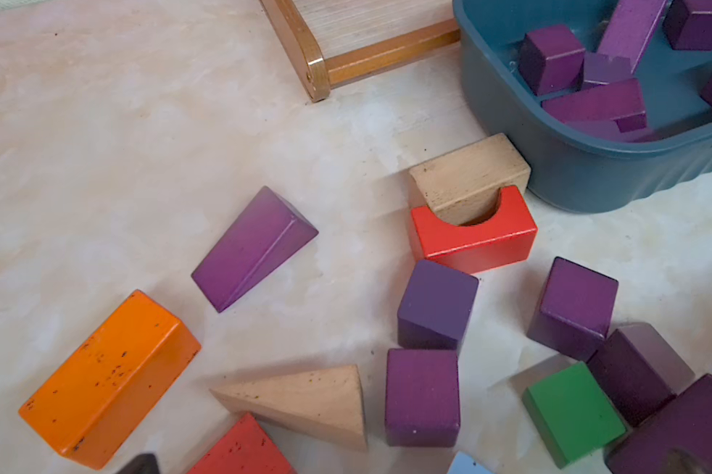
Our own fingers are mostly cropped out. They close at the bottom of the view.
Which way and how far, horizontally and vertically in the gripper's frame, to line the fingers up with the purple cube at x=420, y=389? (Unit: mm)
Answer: right 6; down 63
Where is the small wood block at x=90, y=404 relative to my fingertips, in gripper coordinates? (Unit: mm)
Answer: left 122; down 66; forward 73
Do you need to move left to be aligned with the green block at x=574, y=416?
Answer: Nope
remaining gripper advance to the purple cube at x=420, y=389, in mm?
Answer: 78
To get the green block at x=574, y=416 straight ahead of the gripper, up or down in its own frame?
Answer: down
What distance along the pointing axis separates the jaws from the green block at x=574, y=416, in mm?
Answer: 79
